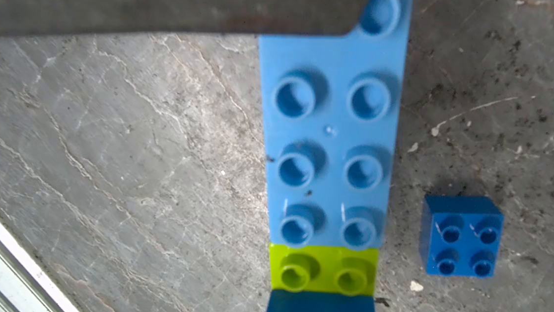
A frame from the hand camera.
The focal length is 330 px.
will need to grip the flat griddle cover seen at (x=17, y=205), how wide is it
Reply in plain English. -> This image doesn't seem to have a flat griddle cover in it.
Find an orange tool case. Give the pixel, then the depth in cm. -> This photo doesn't show any orange tool case.
